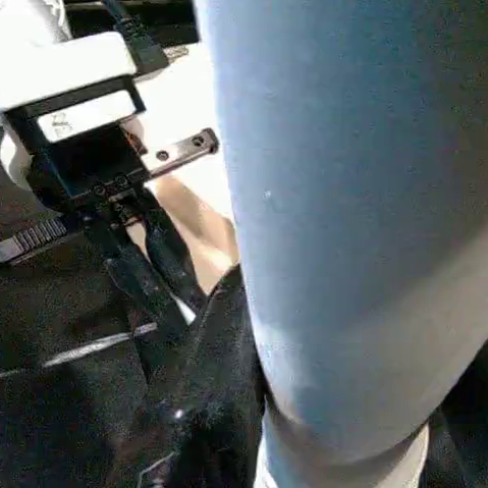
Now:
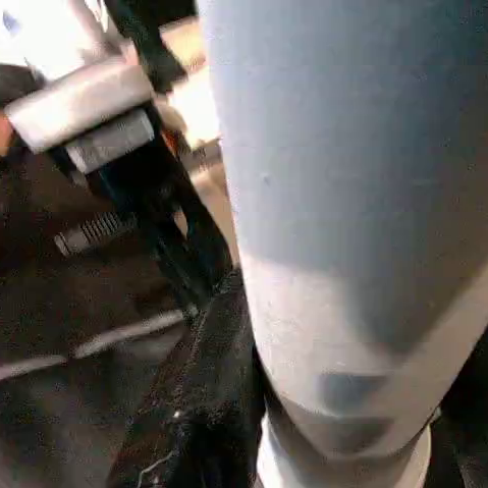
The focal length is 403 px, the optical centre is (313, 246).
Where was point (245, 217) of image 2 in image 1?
moved
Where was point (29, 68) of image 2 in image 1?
out of view
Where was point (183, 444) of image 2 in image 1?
on the gripper
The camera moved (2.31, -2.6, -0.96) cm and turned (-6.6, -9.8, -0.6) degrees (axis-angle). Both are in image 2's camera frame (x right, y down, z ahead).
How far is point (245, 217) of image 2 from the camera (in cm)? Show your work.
Same point in image 1: it moved, so can't triangulate
Depth ≈ 5.7 cm
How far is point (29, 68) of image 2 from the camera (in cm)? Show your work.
Same point in image 1: out of view, so can't triangulate
Depth ≈ 21.9 cm
